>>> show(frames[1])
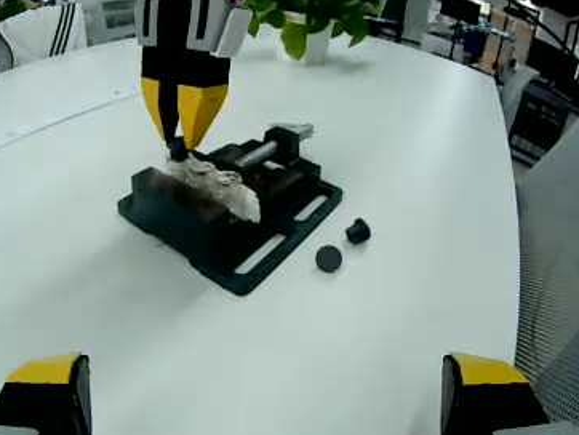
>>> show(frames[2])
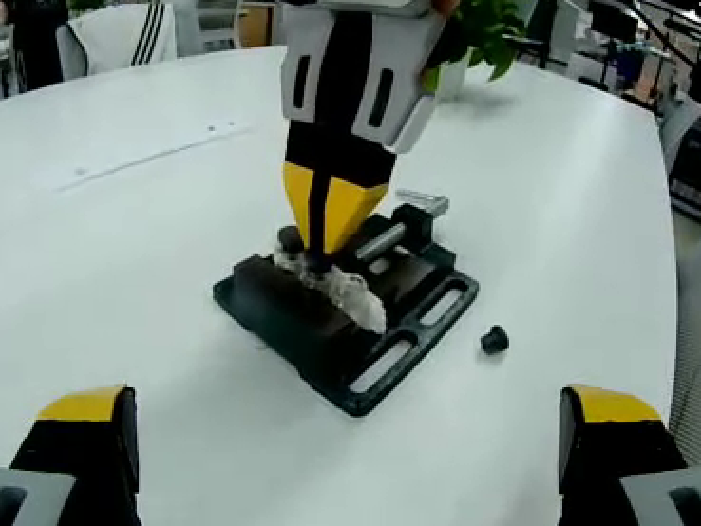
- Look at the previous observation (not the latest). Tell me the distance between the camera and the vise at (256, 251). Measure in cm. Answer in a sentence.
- The picture puts the vise at (256, 251) at a depth of 23.6 centimetres.
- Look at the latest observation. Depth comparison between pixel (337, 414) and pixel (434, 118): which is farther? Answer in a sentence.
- For pixel (337, 414) versus pixel (434, 118), the deeper object is pixel (434, 118).
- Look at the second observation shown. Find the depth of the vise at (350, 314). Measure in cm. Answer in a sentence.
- The vise at (350, 314) appears at a camera distance of 21.6 centimetres.
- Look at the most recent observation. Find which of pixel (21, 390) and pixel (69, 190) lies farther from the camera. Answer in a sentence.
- Comparing pixel (69, 190) and pixel (21, 390), the more distant object is pixel (69, 190).
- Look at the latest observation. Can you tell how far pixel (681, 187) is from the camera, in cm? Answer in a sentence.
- From the lens, pixel (681, 187) is about 207.7 centimetres away.
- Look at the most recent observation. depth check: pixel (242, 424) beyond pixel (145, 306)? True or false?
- false
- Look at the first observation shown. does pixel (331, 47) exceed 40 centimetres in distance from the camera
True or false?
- true
